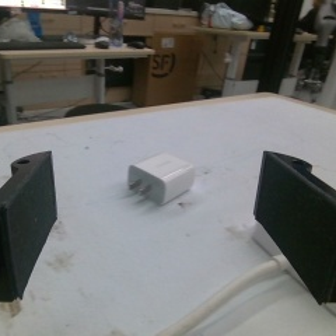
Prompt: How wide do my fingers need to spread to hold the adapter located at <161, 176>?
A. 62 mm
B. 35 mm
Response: A. 62 mm

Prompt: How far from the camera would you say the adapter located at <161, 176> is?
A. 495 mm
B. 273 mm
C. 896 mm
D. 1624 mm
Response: B. 273 mm

